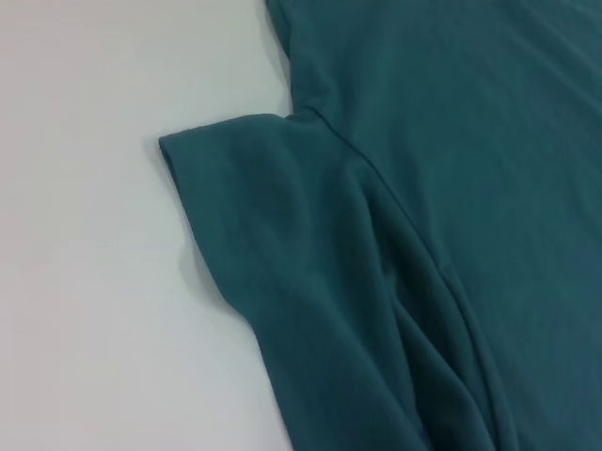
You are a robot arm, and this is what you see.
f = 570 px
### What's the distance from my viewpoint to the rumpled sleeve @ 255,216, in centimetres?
24.4 cm

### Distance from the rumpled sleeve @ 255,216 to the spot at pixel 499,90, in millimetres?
210 mm

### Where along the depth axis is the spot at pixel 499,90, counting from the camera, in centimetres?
36.9 cm

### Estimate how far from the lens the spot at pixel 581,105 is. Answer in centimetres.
39.8 cm

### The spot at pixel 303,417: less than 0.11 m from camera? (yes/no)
no

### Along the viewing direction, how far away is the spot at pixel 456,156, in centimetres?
31.4 cm

